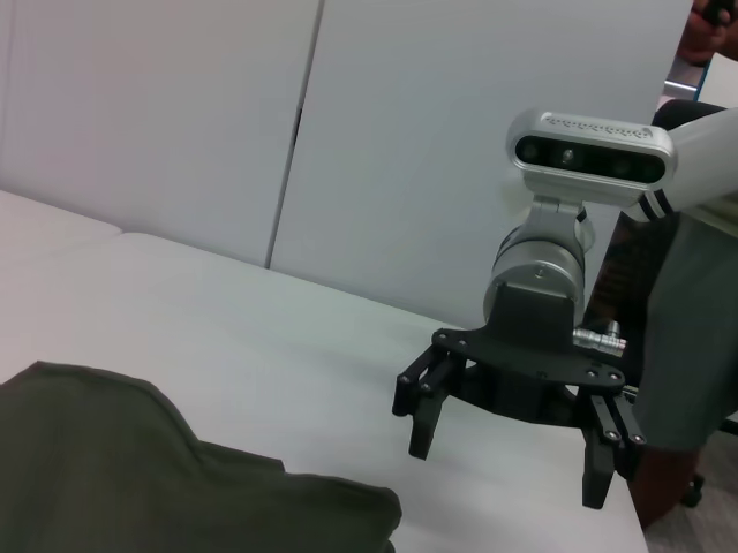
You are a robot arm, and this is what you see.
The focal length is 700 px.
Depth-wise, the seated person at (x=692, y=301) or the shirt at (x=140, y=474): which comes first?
The shirt.

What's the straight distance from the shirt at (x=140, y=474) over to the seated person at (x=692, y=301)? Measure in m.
0.94 meters.

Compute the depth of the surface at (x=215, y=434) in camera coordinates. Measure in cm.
47 centimeters.

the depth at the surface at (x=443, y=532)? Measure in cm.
43 centimeters.

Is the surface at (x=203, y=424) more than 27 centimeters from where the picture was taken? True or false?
True.

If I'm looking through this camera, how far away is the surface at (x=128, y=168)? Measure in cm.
88 centimeters.

